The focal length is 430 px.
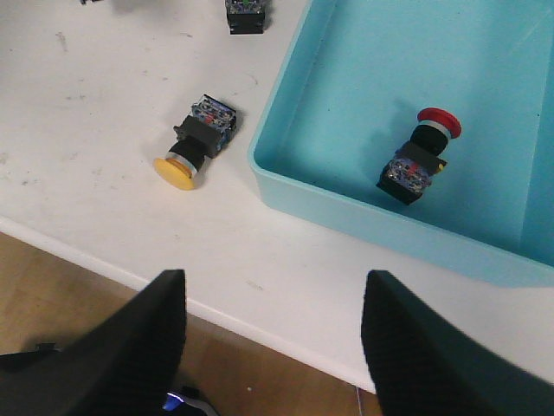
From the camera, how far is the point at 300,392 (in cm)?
117.5

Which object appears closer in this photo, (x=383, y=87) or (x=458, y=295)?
(x=458, y=295)

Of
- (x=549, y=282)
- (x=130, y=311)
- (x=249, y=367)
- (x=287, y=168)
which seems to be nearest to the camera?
(x=130, y=311)

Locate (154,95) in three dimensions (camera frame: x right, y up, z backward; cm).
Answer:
(-11.1, 9.5, -39.7)

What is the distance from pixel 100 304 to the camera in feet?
3.688

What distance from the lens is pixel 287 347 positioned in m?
0.342

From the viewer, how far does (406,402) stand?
0.081 metres

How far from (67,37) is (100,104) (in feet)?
0.259

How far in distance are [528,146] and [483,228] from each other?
9.4cm

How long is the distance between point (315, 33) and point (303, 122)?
0.076 metres

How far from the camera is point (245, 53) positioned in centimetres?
41.5

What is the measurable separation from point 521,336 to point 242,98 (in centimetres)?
31.3

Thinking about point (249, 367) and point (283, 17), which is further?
point (249, 367)

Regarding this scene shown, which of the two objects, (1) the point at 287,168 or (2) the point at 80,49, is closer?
(1) the point at 287,168

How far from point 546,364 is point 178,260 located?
1.011 feet

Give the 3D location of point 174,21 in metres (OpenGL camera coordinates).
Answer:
(-0.098, 0.173, -0.421)

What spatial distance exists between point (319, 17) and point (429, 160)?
0.152 metres

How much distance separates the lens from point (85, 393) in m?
0.061

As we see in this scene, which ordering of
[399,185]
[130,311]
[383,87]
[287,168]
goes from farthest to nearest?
[383,87] → [287,168] → [399,185] → [130,311]

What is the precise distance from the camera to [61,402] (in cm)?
5.8

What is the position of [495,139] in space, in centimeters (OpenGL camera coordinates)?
(20.4, 5.4, -39.6)

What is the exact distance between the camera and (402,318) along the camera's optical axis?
3.44 inches

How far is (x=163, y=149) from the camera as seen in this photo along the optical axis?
1.253 feet
